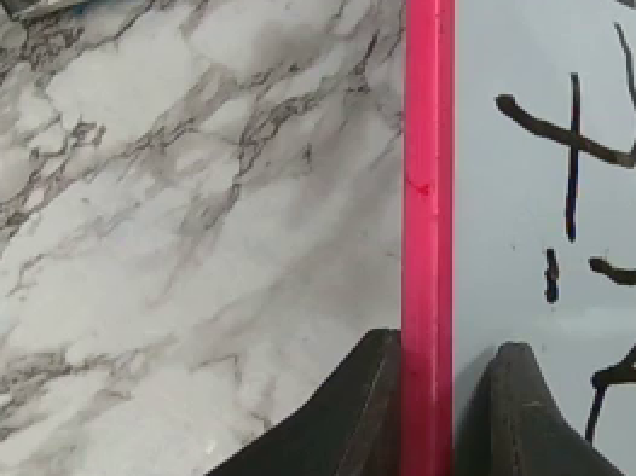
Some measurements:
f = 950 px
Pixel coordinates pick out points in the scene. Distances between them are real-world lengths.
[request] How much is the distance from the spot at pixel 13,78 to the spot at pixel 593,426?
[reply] ~0.29 m
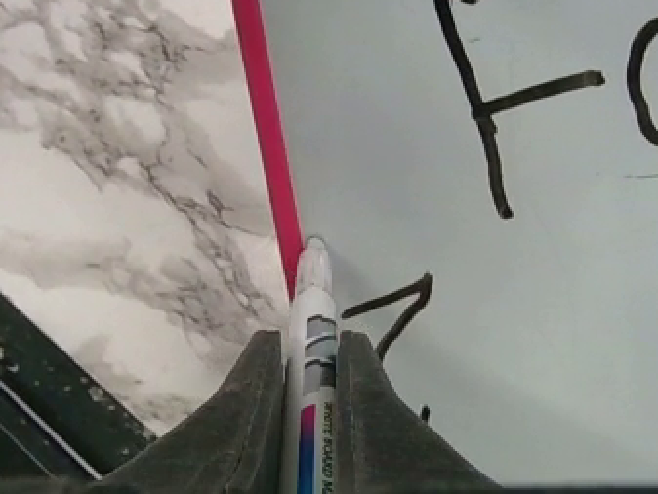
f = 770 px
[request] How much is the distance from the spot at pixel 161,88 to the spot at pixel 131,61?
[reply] ~0.03 m
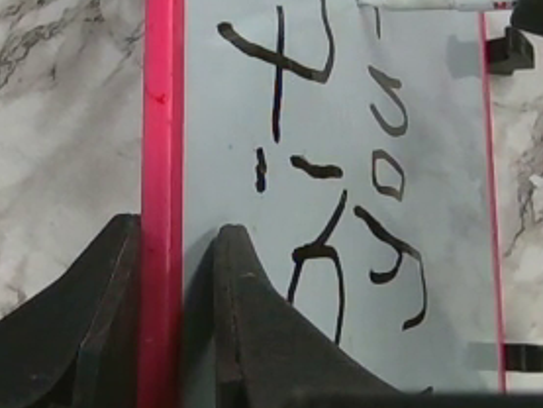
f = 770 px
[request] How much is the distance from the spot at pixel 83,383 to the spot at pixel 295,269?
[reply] ~0.10 m
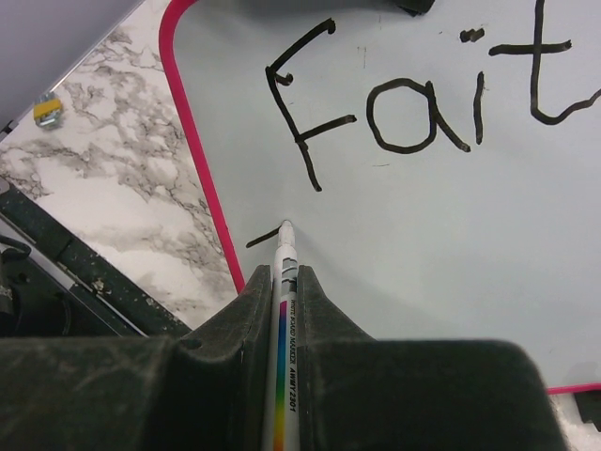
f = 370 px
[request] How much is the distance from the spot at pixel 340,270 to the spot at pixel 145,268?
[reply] ~0.23 m
